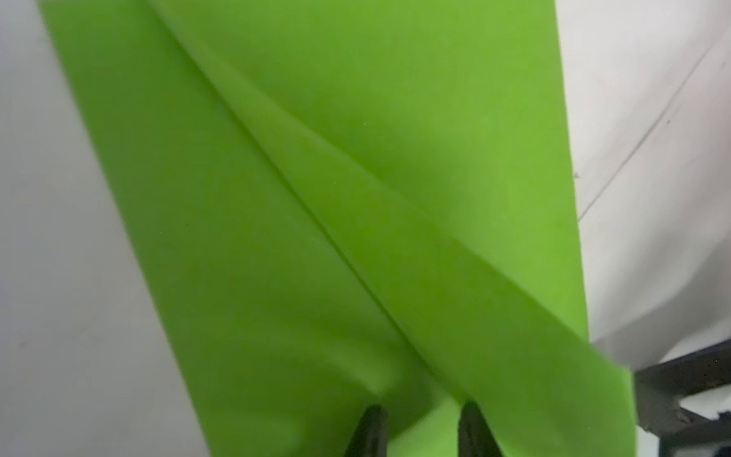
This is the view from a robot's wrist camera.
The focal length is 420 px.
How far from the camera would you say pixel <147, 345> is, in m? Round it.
0.08
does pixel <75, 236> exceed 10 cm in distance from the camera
No
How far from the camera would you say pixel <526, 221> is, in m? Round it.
0.10
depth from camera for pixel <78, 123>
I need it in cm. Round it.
7
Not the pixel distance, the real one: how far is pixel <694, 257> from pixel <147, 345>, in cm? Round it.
16
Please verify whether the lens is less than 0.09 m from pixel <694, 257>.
No
